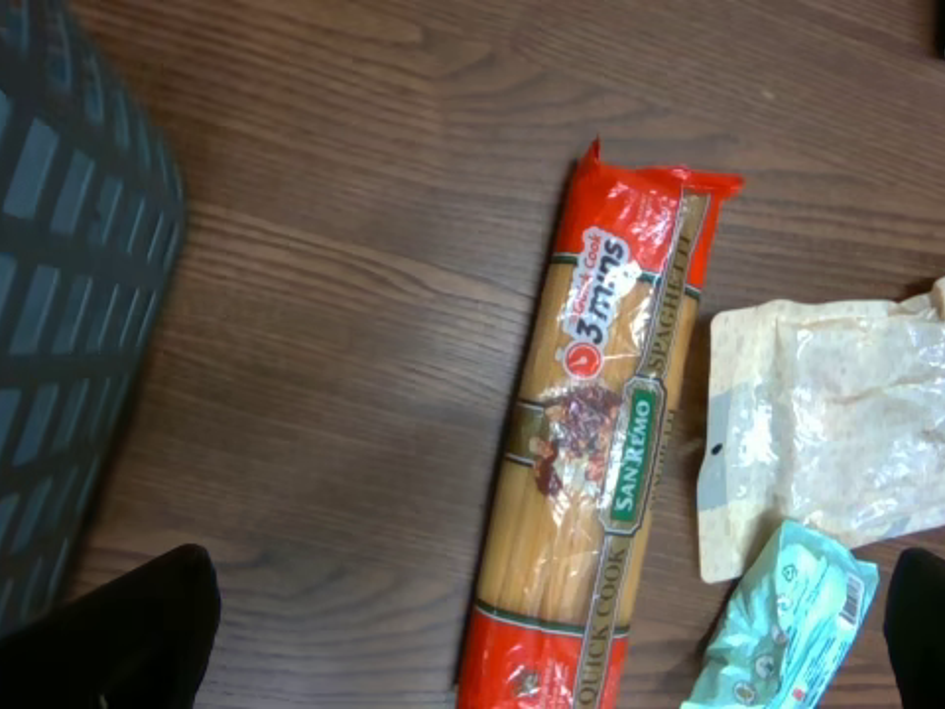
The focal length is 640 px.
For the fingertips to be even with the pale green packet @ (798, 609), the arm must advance 0.18 m.
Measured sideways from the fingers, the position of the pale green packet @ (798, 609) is 0.14 m to the right.
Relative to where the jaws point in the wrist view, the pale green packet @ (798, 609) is 0.20 m down.
